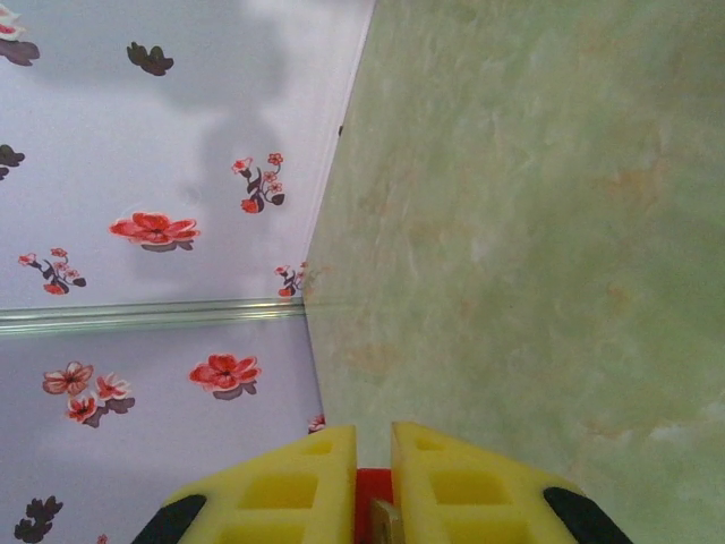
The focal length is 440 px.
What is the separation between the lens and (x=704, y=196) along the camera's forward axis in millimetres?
160

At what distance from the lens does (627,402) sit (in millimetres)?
193

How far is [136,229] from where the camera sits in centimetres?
63.1

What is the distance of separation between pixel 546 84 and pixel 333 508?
0.780 feet

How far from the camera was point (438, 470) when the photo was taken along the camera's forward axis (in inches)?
2.80

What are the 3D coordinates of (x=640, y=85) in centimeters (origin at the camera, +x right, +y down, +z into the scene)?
(11.5, -7.8, 18.2)

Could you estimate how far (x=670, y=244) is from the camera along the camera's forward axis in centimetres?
17.2

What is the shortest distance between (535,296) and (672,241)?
0.268 ft

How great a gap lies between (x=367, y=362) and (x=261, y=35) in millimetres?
365

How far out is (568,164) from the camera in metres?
0.220

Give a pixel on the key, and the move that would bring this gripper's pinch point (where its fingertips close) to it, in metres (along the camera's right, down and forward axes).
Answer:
(385,524), offset (0.002, 0.009, -0.013)

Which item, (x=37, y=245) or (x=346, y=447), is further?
(x=37, y=245)

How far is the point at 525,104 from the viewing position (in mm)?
248

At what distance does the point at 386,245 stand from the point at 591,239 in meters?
0.248

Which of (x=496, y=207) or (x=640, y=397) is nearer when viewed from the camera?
(x=640, y=397)

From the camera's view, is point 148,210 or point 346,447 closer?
point 346,447

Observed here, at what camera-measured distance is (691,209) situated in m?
0.165

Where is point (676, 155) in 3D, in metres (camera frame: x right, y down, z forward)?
(0.121, -0.045, 0.169)
